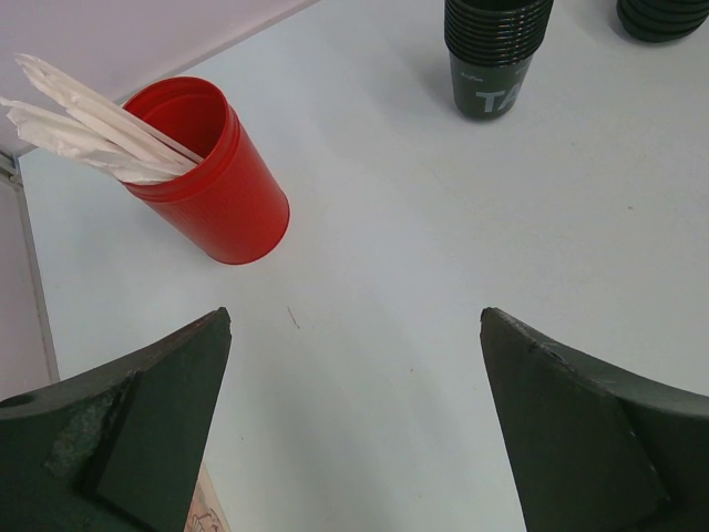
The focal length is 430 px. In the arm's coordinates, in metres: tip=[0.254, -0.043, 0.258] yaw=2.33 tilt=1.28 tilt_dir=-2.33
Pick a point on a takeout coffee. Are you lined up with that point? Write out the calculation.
Takeout coffee: at (494, 55)
Going straight down, the gripper lands at: (407, 399)
Error right in the image ≈ 0.096 m
Error up in the image ≈ 0.269 m
Image right, in the arm's axes = (cos(yaw), sin(yaw)) = (cos(2.33), sin(2.33)) = (-0.688, 0.725)
Image up, in the arm's axes = (-sin(yaw), cos(yaw)) = (-0.725, -0.688)
Move = error right * image right + error up * image up = 0.096 * (-0.688, 0.725) + 0.269 * (-0.725, -0.688) = (-0.261, -0.115) m
New position = tip + move = (0.254, -0.043) + (-0.261, -0.115) = (-0.007, -0.158) m
Length of the move = sqrt((-0.261)^2 + (-0.115)^2) = 0.285 m
Lined up (within 0.02 m)? 0.285 >= 0.02, so no
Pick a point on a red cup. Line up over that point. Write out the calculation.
Red cup: at (211, 166)
Going straight down, the gripper lands at: (407, 399)
Error right in the image ≈ -0.129 m
Error up in the image ≈ 0.155 m
Image right, in the arm's axes = (cos(yaw), sin(yaw)) = (cos(2.33), sin(2.33)) = (-0.688, 0.725)
Image up, in the arm's axes = (-sin(yaw), cos(yaw)) = (-0.725, -0.688)
Move = error right * image right + error up * image up = -0.129 * (-0.688, 0.725) + 0.155 * (-0.725, -0.688) = (-0.024, -0.200) m
New position = tip + move = (0.254, -0.043) + (-0.024, -0.200) = (0.230, -0.243) m
Length of the move = sqrt((-0.024)^2 + (-0.200)^2) = 0.201 m
Lined up before moving (within 0.02 m)? 0.201 >= 0.02, so no
